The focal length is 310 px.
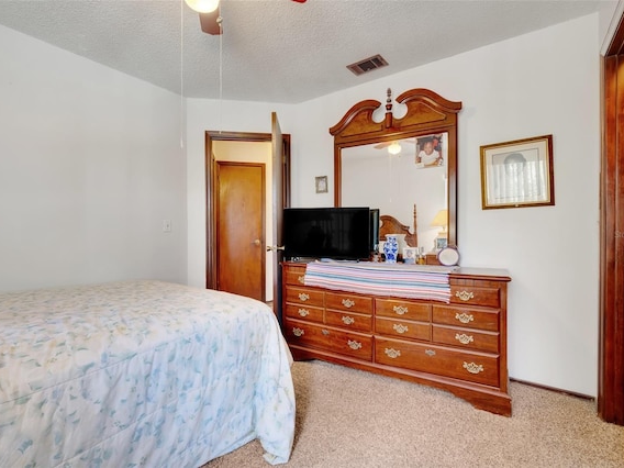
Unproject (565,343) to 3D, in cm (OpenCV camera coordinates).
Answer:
(167, 72, 211)

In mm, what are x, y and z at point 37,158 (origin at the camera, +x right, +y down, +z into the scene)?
(-1910, -523, 2097)

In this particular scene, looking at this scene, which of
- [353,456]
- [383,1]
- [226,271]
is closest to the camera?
[353,456]

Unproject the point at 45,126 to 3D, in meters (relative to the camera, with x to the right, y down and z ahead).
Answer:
(-1.89, -0.76, 2.14)

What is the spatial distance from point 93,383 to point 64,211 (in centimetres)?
184

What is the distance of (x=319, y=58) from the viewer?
246 centimetres

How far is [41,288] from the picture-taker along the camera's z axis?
82.2 inches

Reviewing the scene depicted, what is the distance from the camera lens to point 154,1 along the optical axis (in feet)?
5.92

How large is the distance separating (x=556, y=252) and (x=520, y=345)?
0.70 metres

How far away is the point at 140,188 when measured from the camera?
271cm

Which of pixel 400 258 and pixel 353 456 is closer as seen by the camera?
pixel 353 456

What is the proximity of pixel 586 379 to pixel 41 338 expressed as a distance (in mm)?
2903

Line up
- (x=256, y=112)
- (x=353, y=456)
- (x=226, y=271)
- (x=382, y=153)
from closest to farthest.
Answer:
(x=353, y=456), (x=382, y=153), (x=256, y=112), (x=226, y=271)

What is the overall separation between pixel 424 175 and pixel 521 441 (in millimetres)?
1808

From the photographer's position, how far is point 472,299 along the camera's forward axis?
6.42 feet

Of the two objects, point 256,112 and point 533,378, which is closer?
point 533,378

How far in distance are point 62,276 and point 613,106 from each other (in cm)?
369

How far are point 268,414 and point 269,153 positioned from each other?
12.1ft

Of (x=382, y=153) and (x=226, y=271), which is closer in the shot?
(x=382, y=153)

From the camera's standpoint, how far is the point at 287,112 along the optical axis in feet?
10.8

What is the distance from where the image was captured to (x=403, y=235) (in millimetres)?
2639

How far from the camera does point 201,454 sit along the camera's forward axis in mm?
1321

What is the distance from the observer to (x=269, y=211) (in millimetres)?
4482
